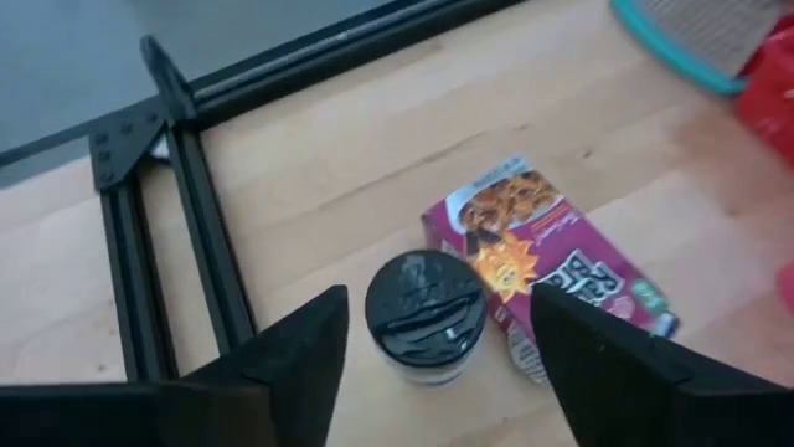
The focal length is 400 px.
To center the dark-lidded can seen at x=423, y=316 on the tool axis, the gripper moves 0.001 metres left and 0.032 metres down.
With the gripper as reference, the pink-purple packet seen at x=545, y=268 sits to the right.
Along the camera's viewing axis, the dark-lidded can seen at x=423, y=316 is 0.159 metres out.
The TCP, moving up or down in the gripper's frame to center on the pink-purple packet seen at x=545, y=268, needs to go 0.040 metres down.
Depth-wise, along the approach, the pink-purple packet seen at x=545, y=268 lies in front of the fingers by 0.101 metres.
